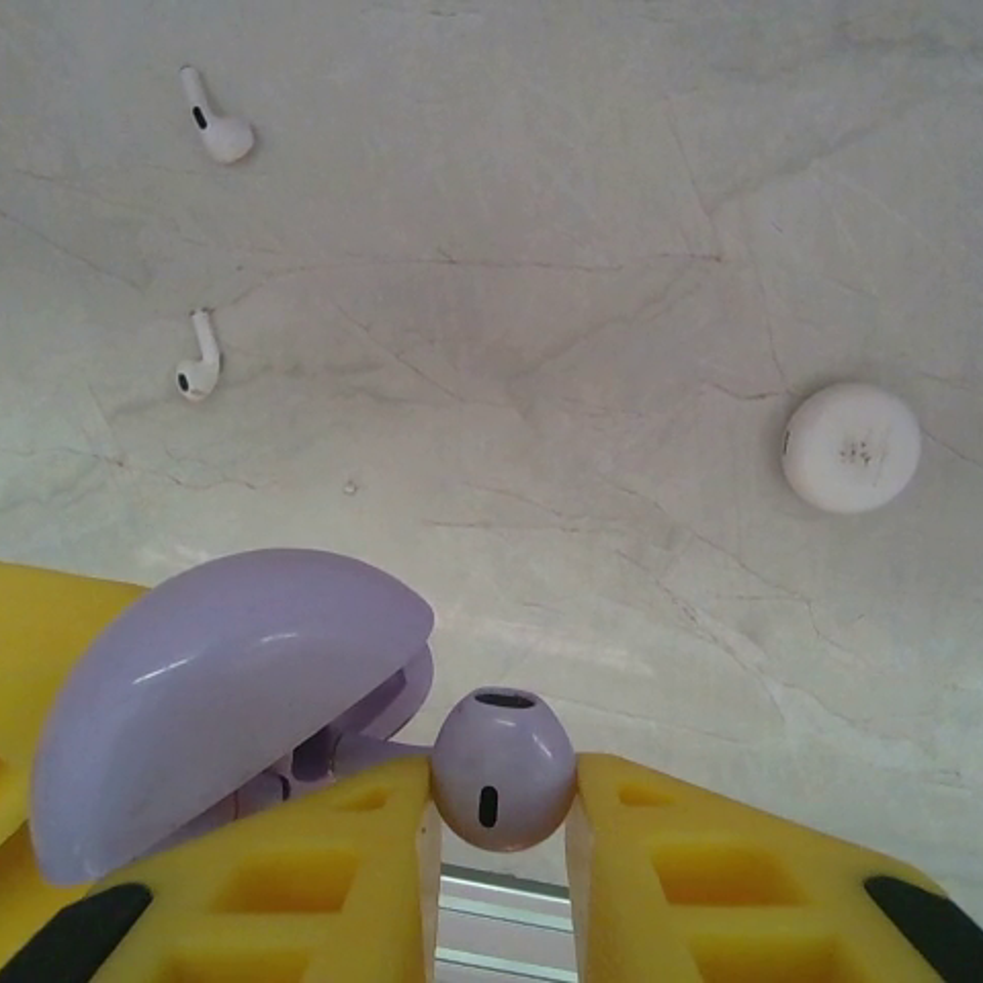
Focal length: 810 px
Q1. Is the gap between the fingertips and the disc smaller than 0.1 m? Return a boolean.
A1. false

